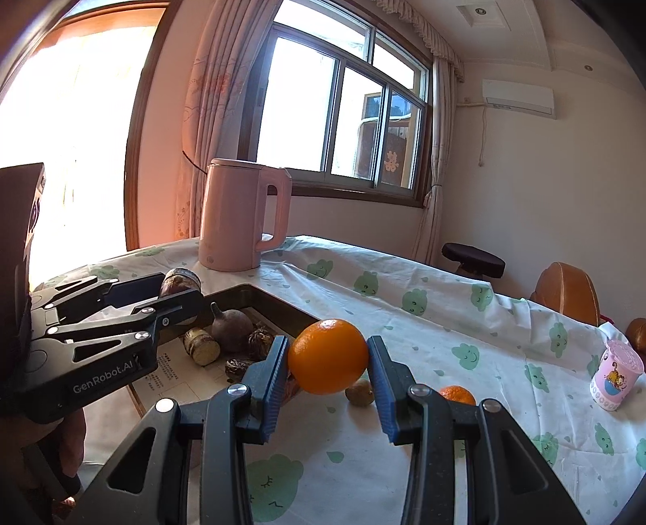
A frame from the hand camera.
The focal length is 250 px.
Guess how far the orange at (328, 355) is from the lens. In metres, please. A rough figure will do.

about 0.10 m

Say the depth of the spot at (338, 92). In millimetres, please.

about 1261 mm

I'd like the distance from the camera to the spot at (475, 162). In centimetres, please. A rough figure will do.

about 194 cm

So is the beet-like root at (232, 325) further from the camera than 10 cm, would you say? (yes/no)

yes

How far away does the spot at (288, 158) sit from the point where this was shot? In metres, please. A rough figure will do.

about 1.31 m

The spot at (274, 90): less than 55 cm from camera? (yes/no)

no

